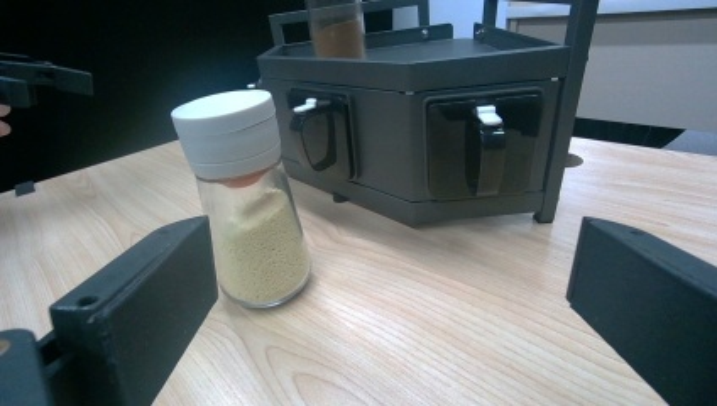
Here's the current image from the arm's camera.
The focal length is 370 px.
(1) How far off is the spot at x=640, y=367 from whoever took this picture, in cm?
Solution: Approx. 7.5 cm
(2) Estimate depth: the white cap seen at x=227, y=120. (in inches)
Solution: Approx. 7.8 in
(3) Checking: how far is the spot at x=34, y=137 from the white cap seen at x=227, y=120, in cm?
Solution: Approx. 68.6 cm
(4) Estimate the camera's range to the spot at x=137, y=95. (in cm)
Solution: Approx. 80.7 cm
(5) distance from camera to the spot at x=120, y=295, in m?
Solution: Approx. 0.061 m
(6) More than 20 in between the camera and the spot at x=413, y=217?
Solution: No
